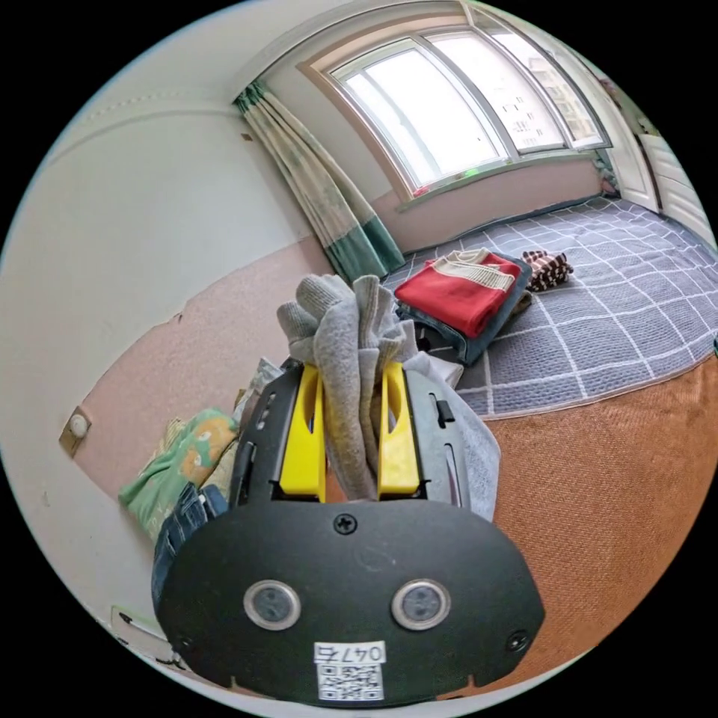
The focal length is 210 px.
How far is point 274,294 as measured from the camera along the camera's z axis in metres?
1.162

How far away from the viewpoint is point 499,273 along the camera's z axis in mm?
368

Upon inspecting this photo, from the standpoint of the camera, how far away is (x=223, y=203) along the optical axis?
2.925 feet

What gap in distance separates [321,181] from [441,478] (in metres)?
1.766

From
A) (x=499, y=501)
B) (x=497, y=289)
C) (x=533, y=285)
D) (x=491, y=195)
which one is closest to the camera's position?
(x=499, y=501)

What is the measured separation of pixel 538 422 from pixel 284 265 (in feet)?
4.790

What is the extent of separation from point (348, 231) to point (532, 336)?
1378mm

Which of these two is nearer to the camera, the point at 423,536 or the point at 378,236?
the point at 423,536

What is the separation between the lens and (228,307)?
0.928m

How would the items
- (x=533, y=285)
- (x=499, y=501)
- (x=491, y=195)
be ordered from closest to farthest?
(x=499, y=501), (x=533, y=285), (x=491, y=195)

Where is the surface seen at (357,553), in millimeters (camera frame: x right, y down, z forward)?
(-1, 45, 39)

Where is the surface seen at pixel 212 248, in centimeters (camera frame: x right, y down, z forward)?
(-79.2, -63.1, 86.2)

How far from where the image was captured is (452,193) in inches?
45.56

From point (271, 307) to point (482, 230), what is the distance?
1.553 metres

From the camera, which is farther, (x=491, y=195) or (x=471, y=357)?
(x=491, y=195)

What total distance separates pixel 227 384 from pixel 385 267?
129.1 cm

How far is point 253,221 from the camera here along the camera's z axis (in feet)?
3.508

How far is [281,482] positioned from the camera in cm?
6.1

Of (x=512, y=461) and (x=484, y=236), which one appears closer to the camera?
(x=512, y=461)

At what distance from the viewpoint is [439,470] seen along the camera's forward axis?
0.211 ft

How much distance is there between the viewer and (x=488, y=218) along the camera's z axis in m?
1.186

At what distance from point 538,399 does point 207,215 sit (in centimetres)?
158.0

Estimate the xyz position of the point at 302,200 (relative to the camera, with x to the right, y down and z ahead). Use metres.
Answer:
(-0.439, -1.265, 1.288)
